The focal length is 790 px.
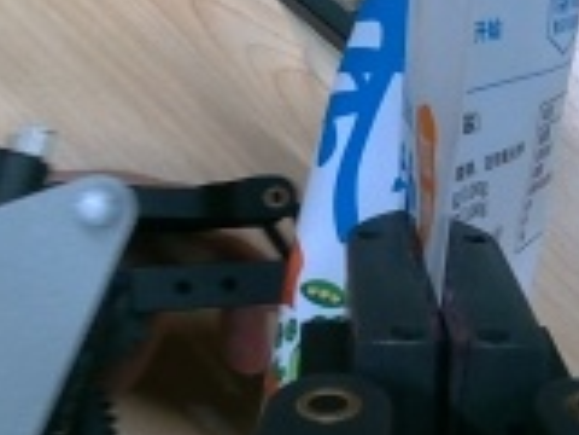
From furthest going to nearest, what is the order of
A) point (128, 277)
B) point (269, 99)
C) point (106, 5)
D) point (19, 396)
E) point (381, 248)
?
point (106, 5)
point (269, 99)
point (128, 277)
point (19, 396)
point (381, 248)

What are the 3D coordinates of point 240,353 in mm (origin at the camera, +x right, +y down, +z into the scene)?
(-14, 40, 233)

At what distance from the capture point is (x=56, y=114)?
0.302 m

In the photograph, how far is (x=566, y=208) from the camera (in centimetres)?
25.4

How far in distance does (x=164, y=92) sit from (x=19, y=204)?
0.548ft

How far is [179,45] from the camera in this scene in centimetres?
29.7

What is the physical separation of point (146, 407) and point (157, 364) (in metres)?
0.015

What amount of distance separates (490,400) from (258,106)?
0.714 ft

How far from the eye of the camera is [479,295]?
0.087 m

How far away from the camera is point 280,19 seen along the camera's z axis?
0.954ft

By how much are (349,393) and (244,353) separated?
161 mm

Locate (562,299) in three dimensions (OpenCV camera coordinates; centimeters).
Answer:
(8.9, 2.6, 24.8)

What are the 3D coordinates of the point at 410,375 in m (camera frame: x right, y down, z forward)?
(0.013, 0.016, 0.080)

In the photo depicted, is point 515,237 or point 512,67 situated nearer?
point 512,67

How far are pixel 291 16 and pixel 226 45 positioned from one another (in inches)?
1.02

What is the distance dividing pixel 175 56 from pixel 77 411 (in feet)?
0.542

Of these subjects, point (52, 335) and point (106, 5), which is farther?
point (106, 5)

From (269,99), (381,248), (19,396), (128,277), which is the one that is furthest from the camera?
(269,99)

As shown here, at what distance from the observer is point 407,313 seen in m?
0.085

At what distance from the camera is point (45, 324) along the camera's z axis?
0.441ft

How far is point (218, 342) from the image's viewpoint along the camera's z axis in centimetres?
26.9

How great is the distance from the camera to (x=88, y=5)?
310 millimetres
